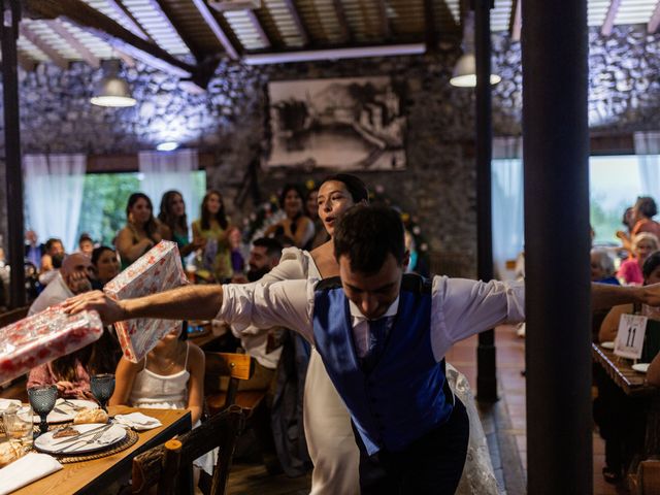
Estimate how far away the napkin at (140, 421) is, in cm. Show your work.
Edge pixels: (117, 414), (155, 428)
True size: about 14.4 cm
Size in the image = sqrt((155 - 117)^2 + (428 - 414)^2) = 40 px
Focal length: about 720 px
Depth = focal length * true size / size in the image = 720 * 14.4 / 40 = 259.2 cm
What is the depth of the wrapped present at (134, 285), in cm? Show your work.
Edge pixels: (170, 241), (131, 362)
True size: about 31.4 cm
Size in the image = sqrt((170 - 131)^2 + (362 - 241)^2) = 127 px
Depth = focal length * true size / size in the image = 720 * 31.4 / 127 = 178.0 cm
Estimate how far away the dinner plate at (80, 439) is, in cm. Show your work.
Edge pixels: (33, 443), (127, 433)
True size: about 30.3 cm
Size in the image = sqrt((127 - 33)^2 + (443 - 433)^2) = 95 px
Depth = focal length * true size / size in the image = 720 * 30.3 / 95 = 229.6 cm
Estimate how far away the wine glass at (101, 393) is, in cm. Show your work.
Edge pixels: (104, 373), (104, 410)
True size: about 12.8 cm
Size in the image = 410 - 373 = 37 px
Depth = focal length * true size / size in the image = 720 * 12.8 / 37 = 249.1 cm
